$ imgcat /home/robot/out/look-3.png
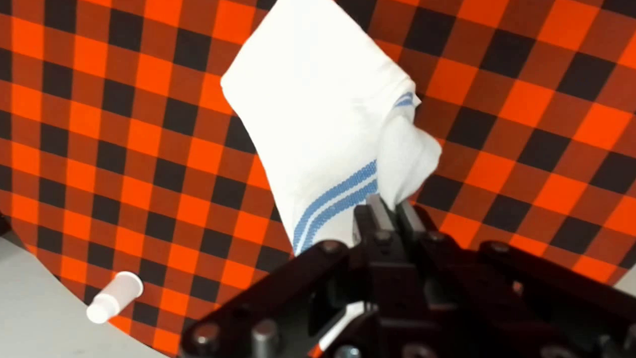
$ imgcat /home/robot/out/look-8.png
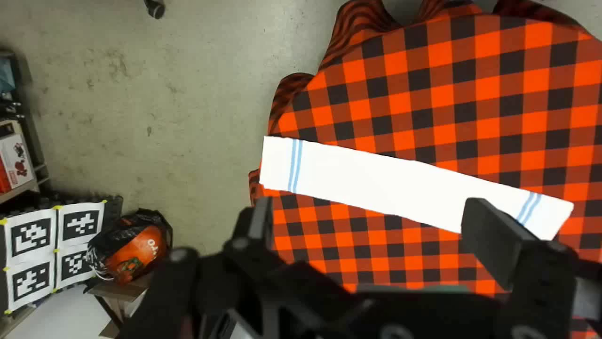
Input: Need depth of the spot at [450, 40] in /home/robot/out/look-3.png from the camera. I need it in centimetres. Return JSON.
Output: {"value_cm": 37.7}
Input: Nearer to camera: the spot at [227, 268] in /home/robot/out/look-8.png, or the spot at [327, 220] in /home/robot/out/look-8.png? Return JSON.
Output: {"value": "spot at [227, 268] in /home/robot/out/look-8.png"}
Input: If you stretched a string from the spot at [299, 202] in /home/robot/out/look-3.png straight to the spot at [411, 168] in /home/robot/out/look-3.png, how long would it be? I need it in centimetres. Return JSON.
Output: {"value_cm": 6.2}
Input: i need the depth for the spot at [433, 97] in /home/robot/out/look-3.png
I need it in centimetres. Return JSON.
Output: {"value_cm": 39.9}
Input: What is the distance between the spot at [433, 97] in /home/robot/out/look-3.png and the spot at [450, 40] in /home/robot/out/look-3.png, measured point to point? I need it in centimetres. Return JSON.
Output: {"value_cm": 5.9}
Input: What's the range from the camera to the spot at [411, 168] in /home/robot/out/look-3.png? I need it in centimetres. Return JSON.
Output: {"value_cm": 16.8}
